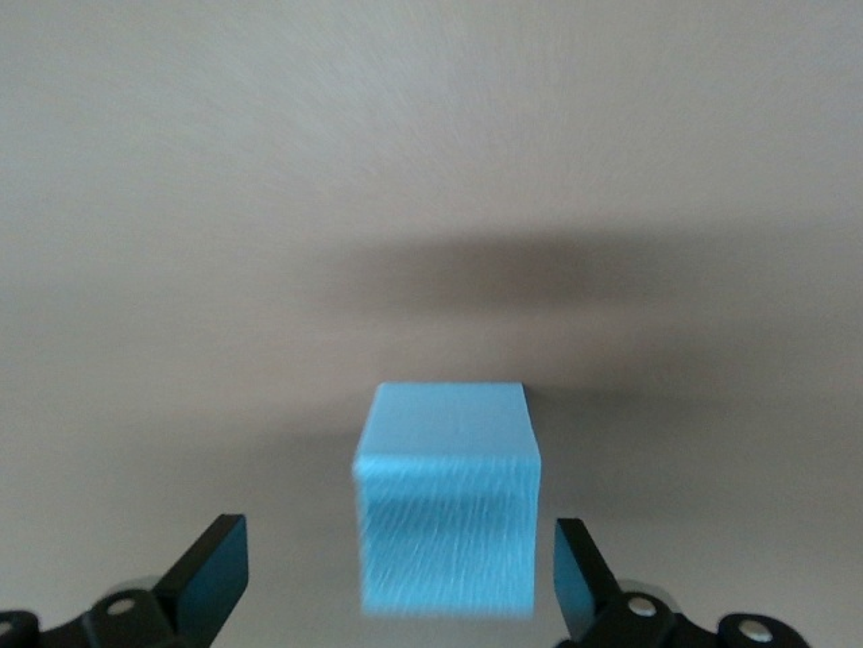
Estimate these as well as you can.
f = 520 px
* **the blue block at <448, 452> horizontal side vs hand:** right
* **the blue block at <448, 452> above/below tool axis (wrist cam):** up by 2 cm
